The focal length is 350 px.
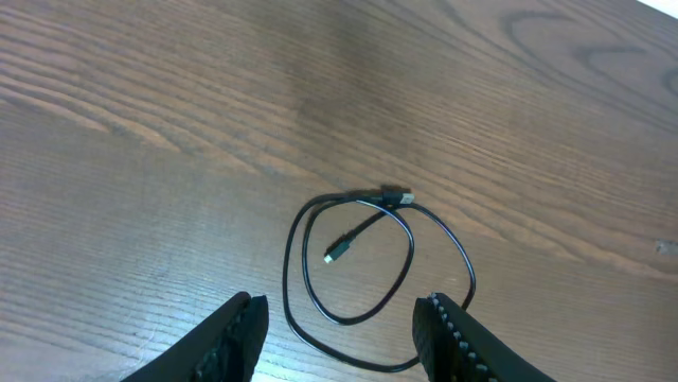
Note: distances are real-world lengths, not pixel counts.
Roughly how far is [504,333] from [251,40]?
396 millimetres

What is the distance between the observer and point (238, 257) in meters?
0.313

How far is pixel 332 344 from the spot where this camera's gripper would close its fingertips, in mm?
255

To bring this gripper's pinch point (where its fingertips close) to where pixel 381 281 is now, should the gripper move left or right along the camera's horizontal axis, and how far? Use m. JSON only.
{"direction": "right", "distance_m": 0.041}

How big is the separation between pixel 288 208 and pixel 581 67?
15.40 inches

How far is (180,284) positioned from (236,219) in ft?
0.243

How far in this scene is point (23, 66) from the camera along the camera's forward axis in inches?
11.34

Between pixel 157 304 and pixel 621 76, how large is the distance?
581 mm

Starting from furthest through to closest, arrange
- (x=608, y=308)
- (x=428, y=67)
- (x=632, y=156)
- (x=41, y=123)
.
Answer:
(x=632, y=156), (x=608, y=308), (x=428, y=67), (x=41, y=123)

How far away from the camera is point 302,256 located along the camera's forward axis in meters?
0.324

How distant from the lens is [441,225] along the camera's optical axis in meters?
0.357

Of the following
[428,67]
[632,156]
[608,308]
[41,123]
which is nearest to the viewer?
[41,123]

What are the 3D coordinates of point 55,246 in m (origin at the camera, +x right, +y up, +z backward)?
(-0.238, -0.046, -0.282)

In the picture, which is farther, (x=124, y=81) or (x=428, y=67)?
(x=428, y=67)

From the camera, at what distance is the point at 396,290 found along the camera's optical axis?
341 millimetres

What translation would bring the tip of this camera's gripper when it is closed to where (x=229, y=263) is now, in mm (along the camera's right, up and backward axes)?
(-101, -32, -216)

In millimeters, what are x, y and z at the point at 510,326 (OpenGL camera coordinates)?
(180, -144, -366)

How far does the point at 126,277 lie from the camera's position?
0.292 metres

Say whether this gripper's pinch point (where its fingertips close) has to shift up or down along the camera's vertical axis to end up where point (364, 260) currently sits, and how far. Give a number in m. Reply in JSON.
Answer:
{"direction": "down", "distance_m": 0.034}

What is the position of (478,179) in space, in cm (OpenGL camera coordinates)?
(14.8, 1.2, -37.2)

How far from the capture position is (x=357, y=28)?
357 mm

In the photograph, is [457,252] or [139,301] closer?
[139,301]

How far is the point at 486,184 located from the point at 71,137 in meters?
0.400

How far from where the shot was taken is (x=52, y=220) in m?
0.283

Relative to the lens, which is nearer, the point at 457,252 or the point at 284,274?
the point at 284,274

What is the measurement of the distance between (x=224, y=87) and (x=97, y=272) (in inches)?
7.64

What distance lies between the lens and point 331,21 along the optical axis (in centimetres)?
35.1
